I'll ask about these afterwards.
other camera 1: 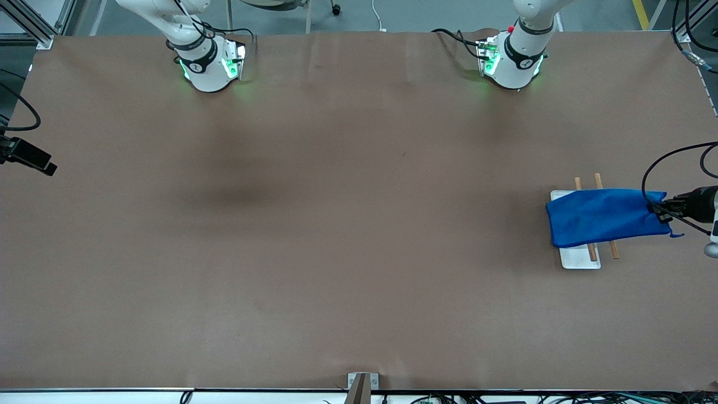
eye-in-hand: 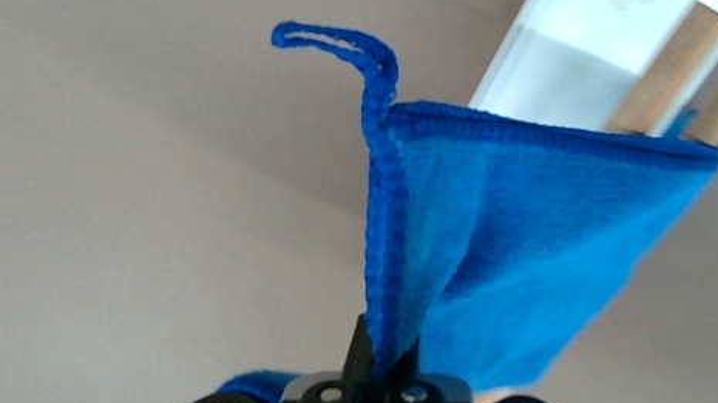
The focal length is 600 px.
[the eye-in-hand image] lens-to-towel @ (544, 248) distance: 0.205 m
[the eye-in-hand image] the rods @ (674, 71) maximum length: 0.049 m
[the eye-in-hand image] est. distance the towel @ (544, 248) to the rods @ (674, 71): 0.074 m
